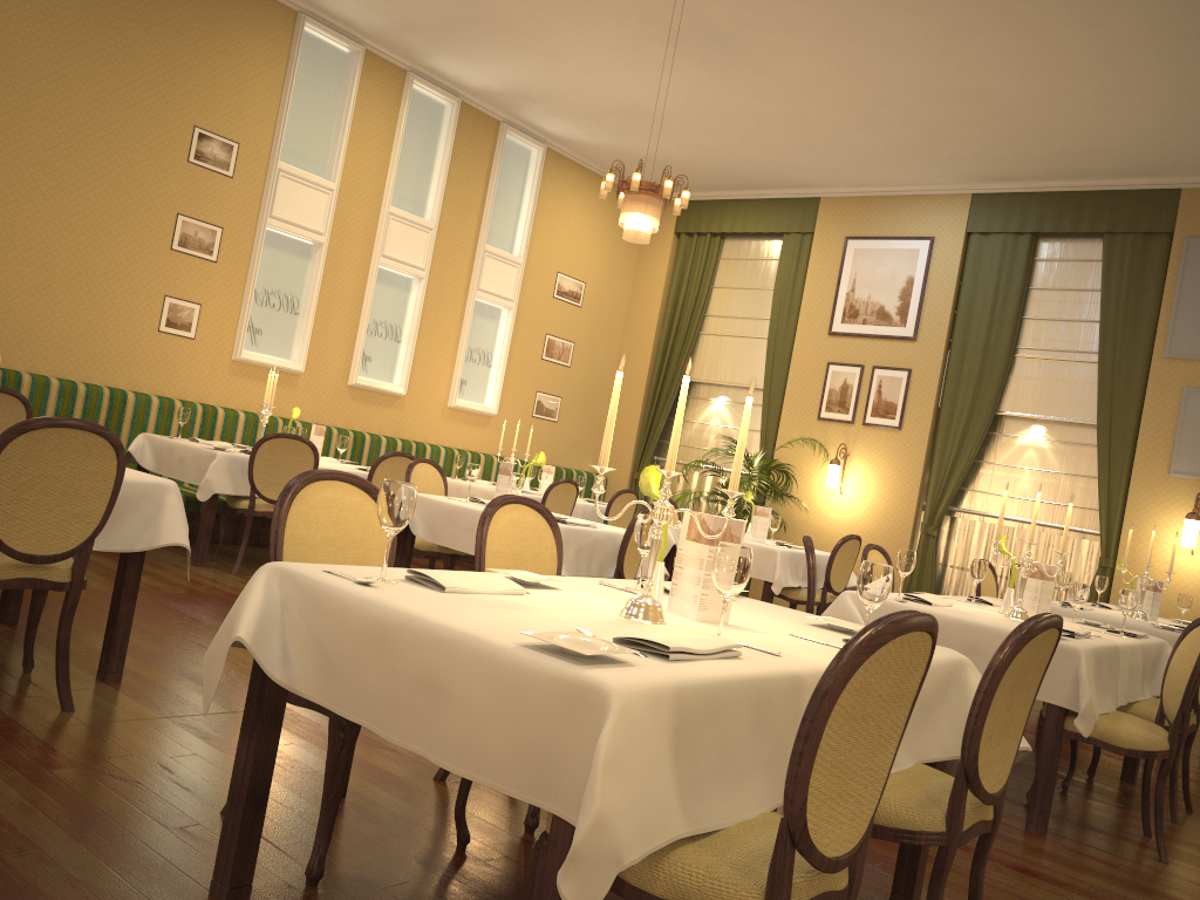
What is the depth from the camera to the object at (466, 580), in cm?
249.0
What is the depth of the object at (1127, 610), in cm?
501.8
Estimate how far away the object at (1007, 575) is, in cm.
507.8
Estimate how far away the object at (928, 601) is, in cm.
481.7
